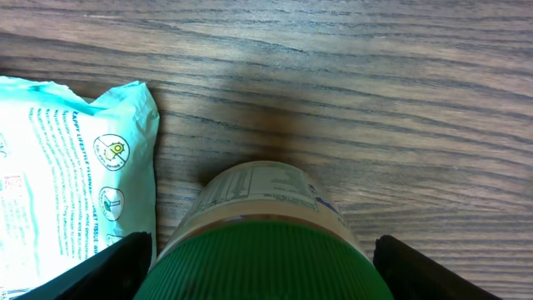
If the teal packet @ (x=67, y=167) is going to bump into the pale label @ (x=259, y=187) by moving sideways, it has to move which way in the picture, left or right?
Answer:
Right.
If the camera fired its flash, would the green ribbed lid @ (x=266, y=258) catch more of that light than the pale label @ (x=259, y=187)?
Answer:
Yes.
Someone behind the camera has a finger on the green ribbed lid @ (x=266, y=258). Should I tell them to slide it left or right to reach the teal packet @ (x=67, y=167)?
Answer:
Left.
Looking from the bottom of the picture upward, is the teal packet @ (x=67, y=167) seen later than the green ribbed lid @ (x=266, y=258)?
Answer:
Yes.
